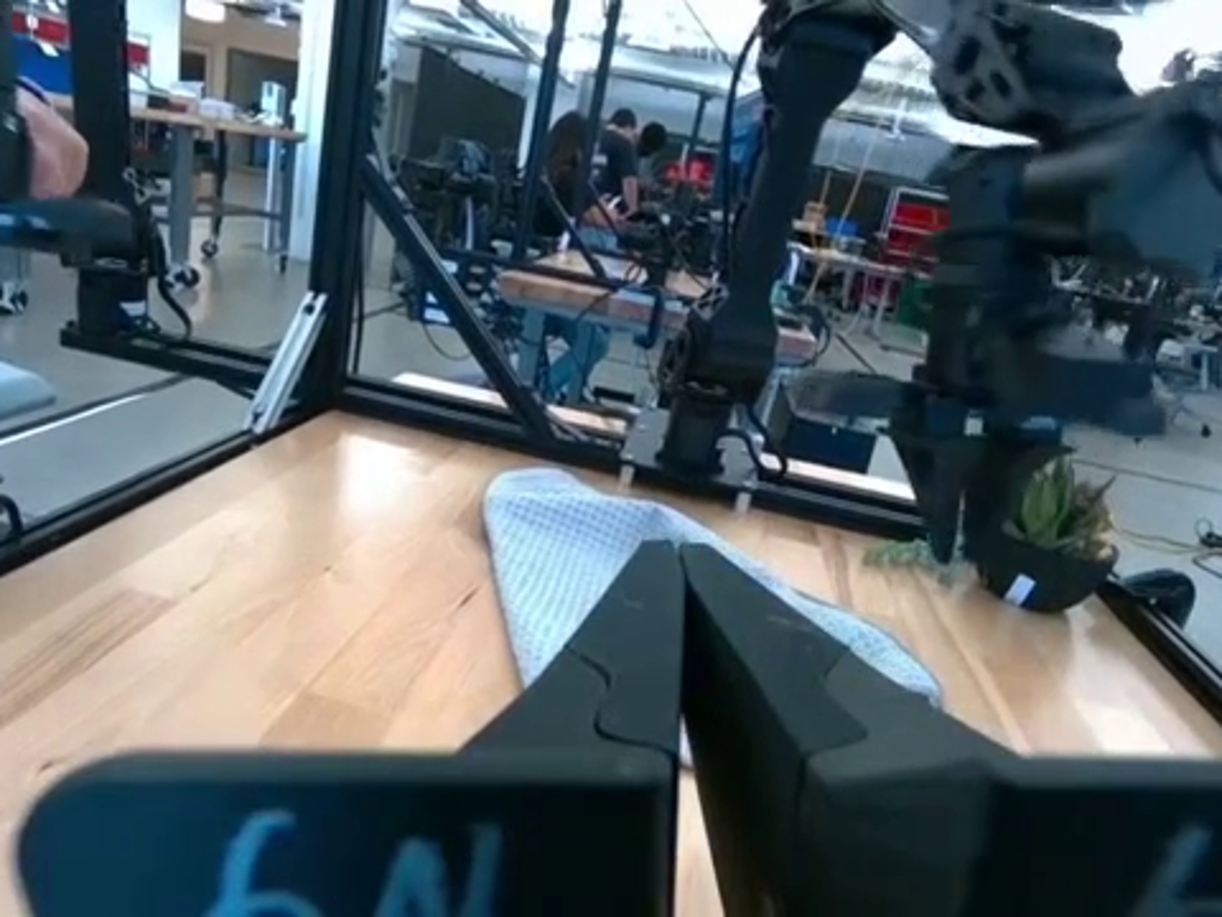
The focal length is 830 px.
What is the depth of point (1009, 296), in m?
0.409
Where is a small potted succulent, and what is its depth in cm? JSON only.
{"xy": [1045, 561], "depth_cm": 63.7}
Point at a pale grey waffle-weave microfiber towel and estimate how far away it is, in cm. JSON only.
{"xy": [568, 531], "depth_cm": 62.2}
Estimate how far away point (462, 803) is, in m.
0.035
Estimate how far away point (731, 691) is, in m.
0.081
